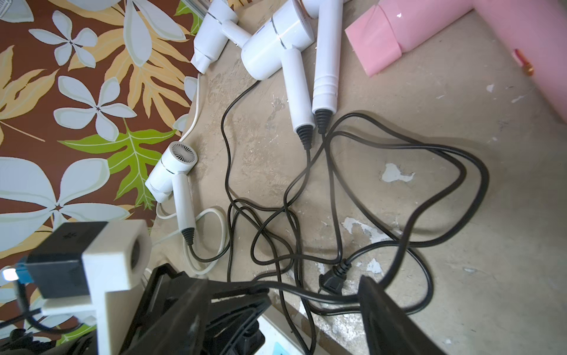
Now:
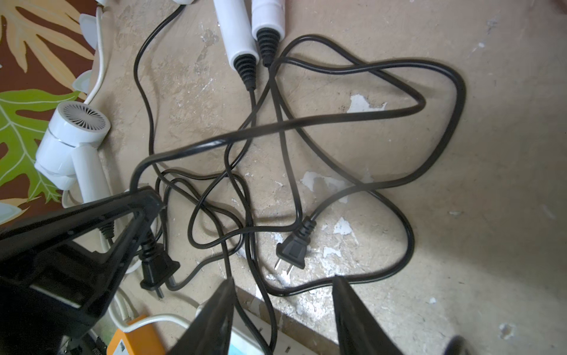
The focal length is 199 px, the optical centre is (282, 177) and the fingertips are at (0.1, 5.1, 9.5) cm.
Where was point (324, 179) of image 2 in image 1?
[361, 225]
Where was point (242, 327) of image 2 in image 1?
[288, 333]
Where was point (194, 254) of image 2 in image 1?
[252, 268]
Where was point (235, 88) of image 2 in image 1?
[295, 144]
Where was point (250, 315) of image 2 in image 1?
[295, 325]
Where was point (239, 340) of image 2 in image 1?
[286, 342]
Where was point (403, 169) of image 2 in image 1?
[427, 227]
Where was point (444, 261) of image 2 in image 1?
[459, 309]
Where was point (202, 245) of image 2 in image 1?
[260, 262]
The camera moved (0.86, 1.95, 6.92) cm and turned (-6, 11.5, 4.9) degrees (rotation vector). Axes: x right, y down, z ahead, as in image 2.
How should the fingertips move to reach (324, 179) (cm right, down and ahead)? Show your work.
Same point in image 1: (361, 225)
Lens distortion: small, but non-square pixels can throw off triangulation
Depth: about 18.2 cm
Right of the camera = (x - centre x) * depth / focal length = (324 - 282) * 18.2 / 199 = 3.8 cm
Down from the camera = (y - centre y) * depth / focal length = (179 - 177) * 18.2 / 199 = 0.2 cm
Offset = (right, down, depth) - fingertips = (3.8, 0.2, 18.2) - (0.1, 5.1, 9.5) = (3.7, -4.9, 8.7) cm
Between the fingers? no
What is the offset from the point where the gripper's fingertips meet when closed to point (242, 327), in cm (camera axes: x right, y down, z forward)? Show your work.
Same point in image 1: (288, 333)
Lens distortion: small, but non-square pixels can throw off triangulation
Depth: about 17.8 cm
Right of the camera: about -3.6 cm
Down from the camera: about 12.5 cm
Offset = (right, down, depth) - fingertips = (-3.6, 12.5, 17.8) - (0.1, 5.1, 9.5) = (-3.7, 7.4, 8.3) cm
Between the fingers? no
